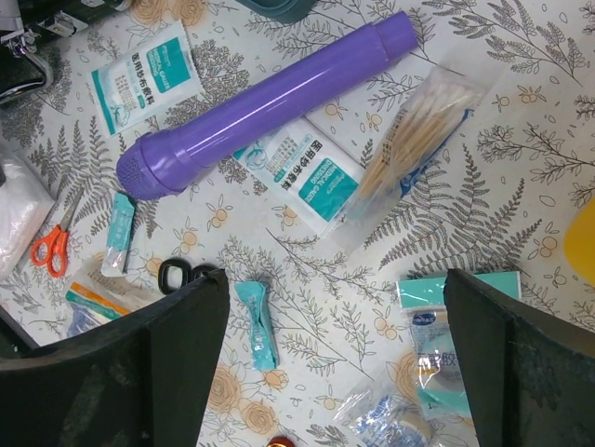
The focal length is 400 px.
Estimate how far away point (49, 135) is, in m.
0.37
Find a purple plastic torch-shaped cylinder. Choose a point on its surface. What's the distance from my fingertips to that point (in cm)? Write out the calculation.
Where the fingertips would meet: at (336, 277), depth ≈ 14.9 cm
Purple plastic torch-shaped cylinder: at (171, 154), depth ≈ 28.4 cm
Forward = object depth - fingertip depth = 28.4 - 14.9 = 13.5 cm
Right of the fingertips ≈ -11.7 cm
Down from the fingertips ≈ -7.1 cm
Distance = √(forward² + right² + down²) = √(13.5² + (-11.7)² + (-7.1)²) = 19.2 cm
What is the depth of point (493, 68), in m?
0.26
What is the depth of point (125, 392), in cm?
7.7
